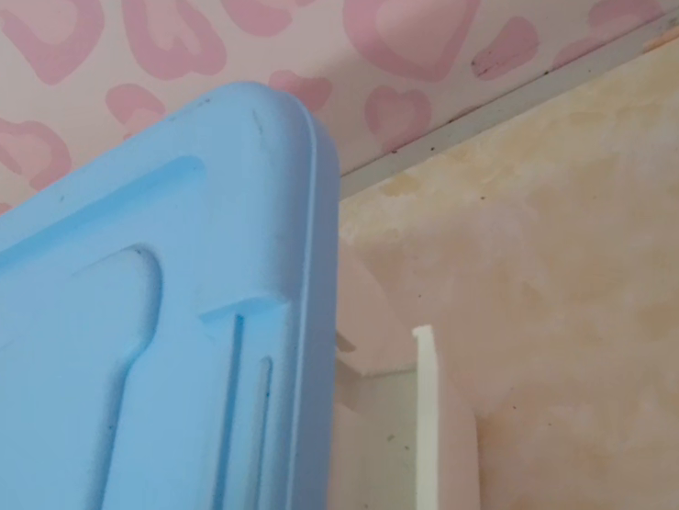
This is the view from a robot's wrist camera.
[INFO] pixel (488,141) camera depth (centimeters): 36.0
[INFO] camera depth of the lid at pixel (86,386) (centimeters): 15.9
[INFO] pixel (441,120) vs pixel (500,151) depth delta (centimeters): 5.8
